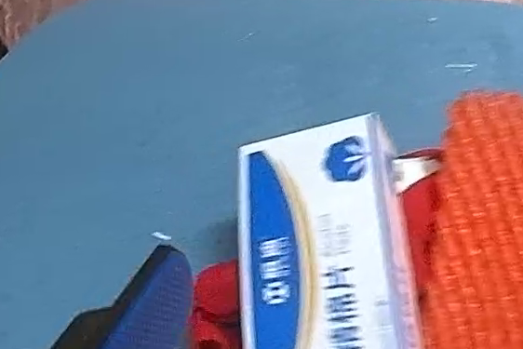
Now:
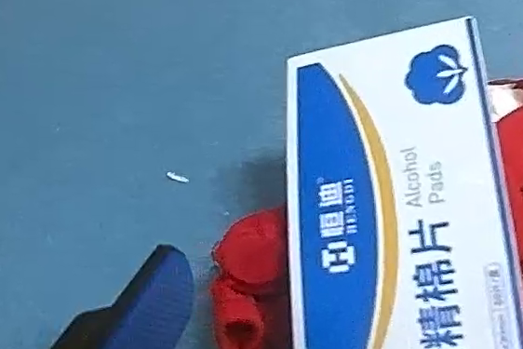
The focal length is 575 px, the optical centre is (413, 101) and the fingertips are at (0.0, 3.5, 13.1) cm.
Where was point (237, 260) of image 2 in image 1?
[207, 297]
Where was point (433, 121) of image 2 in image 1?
[342, 194]
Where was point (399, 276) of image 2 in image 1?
[317, 305]
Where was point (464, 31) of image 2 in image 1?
[368, 125]
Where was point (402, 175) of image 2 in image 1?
[320, 234]
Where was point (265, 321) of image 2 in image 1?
[229, 341]
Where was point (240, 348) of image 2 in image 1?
out of view
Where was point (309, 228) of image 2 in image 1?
[255, 272]
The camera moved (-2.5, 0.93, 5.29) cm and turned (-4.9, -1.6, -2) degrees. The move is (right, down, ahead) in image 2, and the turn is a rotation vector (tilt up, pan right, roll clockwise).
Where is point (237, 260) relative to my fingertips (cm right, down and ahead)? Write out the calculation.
Same point in image 1: (207, 297)
Lens distortion: too large to triangulate
Depth by eye ~ 13.9 cm
Right of the camera ~ -4.5 cm
Down from the camera ~ 4.1 cm
Offset = (right, down, depth) - fingertips = (-4.5, 4.1, 13.9) - (0.0, 3.5, 13.1) = (-4.5, 0.6, 0.8) cm
Between the fingers? maybe
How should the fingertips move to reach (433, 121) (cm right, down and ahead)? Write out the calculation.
Same point in image 1: (342, 194)
Lens distortion: small
Corrected for the turn = (342, 194) rotated by (4.9, 1.6, 2) degrees = (357, 142)
Parallax in x = 357 - 433 = -76 px
Pixels from centre = 357 - 413 = -56 px
Depth = (focal length * move right - pixels from centre * move ahead) / parallax = (575 * (-2.5) - (-56) * 5.29) / (-76) = (-1437.5 - (-296.24)) / (-76) = -1141.26 / (-76) = 15.0 cm
Right of the camera = (x - centre x) * depth / focal length = (433 - 413) * 15.0 / 575 = 0.5 cm
Down from the camera = (y - centre y) * depth / focal length = (121 - 101) * 15.0 / 575 = 0.5 cm
Offset = (right, down, depth) - fingertips = (0.5, 0.5, 15.0) - (0.0, 3.5, 13.1) = (0.5, -3.0, 1.9) cm
Between the fingers? no
